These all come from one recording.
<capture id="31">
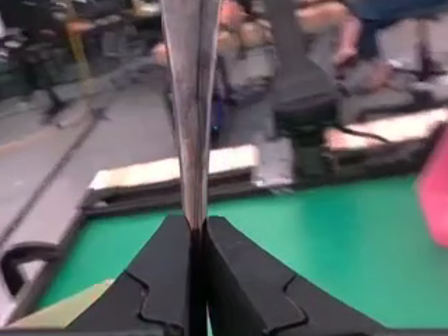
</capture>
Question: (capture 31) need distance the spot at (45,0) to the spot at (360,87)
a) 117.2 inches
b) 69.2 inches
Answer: a

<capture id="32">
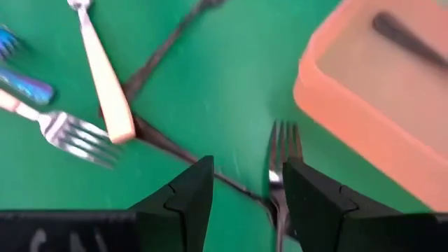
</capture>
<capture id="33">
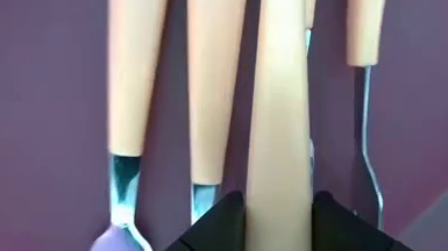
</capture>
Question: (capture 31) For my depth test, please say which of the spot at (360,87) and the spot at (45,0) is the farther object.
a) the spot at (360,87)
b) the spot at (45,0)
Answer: b

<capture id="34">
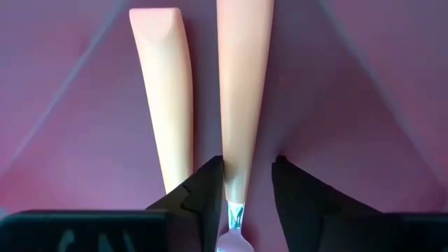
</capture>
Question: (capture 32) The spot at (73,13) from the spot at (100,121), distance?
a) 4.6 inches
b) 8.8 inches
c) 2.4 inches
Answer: a

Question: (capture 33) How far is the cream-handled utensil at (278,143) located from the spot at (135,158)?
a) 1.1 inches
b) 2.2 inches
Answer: b

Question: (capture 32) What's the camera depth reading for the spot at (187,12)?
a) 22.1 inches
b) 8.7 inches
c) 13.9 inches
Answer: b

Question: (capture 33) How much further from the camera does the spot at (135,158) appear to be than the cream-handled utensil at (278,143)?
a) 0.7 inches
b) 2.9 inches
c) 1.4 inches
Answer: c

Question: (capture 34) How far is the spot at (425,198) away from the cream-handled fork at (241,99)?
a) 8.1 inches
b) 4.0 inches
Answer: b

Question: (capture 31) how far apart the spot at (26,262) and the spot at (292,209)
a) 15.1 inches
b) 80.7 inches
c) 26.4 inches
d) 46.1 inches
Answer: a

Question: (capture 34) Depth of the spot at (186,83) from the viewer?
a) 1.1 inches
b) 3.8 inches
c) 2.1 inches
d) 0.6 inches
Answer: b

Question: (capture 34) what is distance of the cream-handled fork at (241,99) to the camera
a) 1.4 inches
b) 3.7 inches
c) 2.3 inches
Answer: b

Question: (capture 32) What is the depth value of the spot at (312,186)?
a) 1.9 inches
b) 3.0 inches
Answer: b

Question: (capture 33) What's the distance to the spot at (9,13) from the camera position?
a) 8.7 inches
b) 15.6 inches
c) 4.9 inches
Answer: c

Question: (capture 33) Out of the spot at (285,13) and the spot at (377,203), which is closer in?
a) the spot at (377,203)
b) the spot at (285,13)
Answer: b

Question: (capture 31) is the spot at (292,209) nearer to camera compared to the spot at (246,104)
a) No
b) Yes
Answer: b

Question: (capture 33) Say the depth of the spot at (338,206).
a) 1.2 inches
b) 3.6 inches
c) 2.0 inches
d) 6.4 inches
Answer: b

